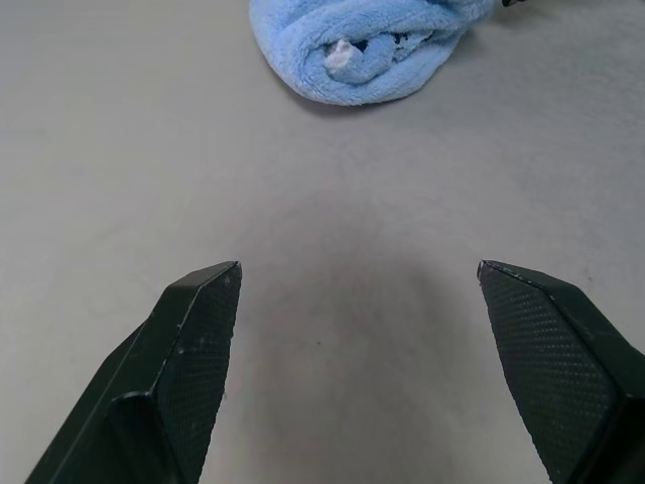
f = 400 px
[request] Do you have the towel in sight? Answer yes or no.
[reply] Yes.
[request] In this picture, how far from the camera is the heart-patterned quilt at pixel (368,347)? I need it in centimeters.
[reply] Not in the image.
